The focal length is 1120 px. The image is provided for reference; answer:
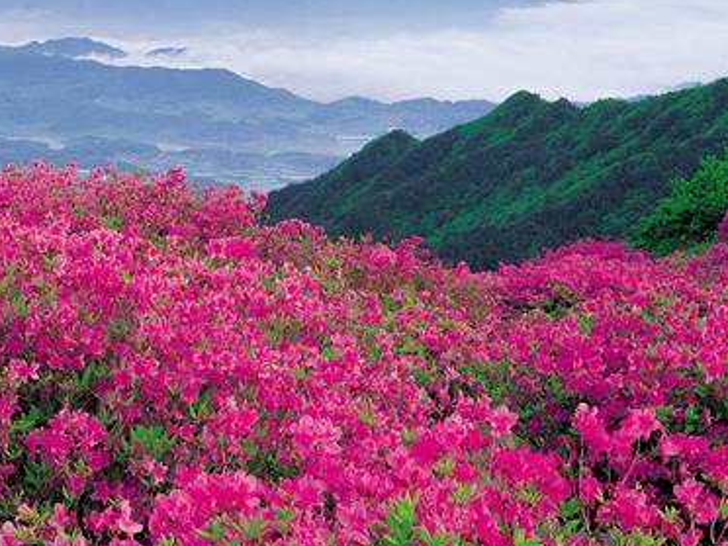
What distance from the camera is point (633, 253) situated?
16.7m

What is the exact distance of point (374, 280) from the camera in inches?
373

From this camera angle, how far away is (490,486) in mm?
3732

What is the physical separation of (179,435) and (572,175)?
217 ft

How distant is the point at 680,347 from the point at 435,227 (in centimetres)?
6349

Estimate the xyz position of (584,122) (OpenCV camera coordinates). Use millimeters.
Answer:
(15186, -10461, 79592)

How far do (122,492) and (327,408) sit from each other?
90cm

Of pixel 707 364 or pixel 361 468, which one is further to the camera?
pixel 707 364

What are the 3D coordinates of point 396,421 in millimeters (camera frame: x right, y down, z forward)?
(134, 628, 4785)

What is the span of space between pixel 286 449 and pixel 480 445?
2.47 ft

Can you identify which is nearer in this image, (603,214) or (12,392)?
(12,392)

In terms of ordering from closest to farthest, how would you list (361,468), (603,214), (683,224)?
(361,468) < (683,224) < (603,214)

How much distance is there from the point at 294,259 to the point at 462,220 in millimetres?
60295

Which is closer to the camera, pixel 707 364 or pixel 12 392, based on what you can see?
pixel 12 392

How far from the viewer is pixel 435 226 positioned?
7024cm

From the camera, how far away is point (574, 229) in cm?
5515

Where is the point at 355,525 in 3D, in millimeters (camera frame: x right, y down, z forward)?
(-27, 726, 3248)

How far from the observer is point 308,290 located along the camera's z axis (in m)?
7.11

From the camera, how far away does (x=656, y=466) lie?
210 inches

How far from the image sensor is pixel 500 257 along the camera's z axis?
166 ft

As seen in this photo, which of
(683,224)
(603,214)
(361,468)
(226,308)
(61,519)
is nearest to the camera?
(61,519)

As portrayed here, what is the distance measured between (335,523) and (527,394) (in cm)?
288

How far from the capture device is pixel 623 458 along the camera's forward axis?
14.7 ft
